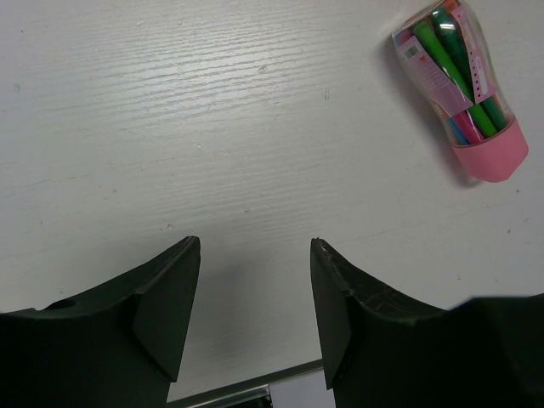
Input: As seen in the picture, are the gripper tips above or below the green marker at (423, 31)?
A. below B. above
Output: A
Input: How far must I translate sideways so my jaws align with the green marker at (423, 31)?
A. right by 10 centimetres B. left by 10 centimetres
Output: A
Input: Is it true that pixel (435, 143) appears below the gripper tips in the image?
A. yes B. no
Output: B
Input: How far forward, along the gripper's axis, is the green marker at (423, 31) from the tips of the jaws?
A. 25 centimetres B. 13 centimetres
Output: B
